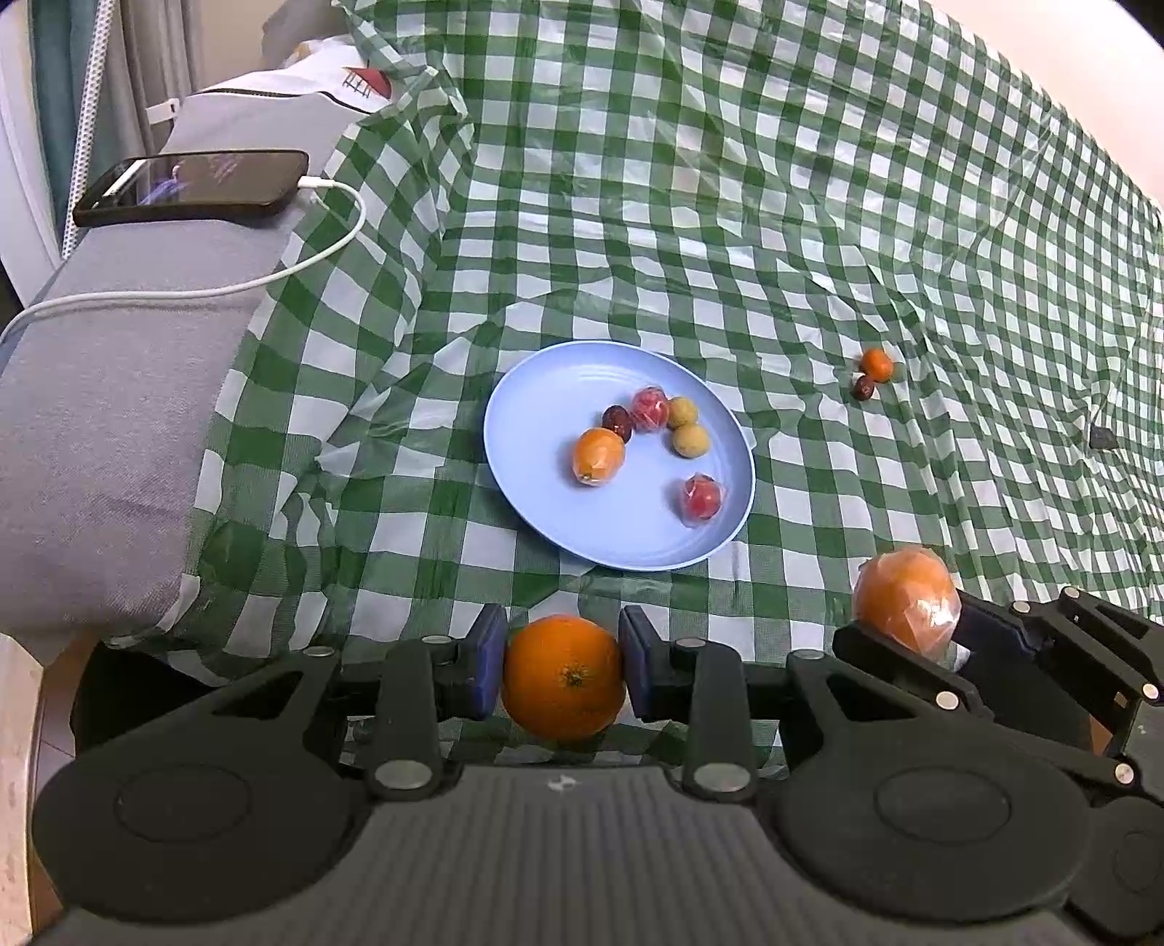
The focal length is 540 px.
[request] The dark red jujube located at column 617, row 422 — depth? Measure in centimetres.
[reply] Roughly 39cm
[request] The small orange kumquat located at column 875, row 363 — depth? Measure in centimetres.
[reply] Roughly 51cm
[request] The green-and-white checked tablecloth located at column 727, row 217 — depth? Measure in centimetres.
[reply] Roughly 60cm
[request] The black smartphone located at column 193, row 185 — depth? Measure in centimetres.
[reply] Roughly 24cm
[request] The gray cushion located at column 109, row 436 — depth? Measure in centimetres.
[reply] Roughly 17cm
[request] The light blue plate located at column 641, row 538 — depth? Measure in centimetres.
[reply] Roughly 36cm
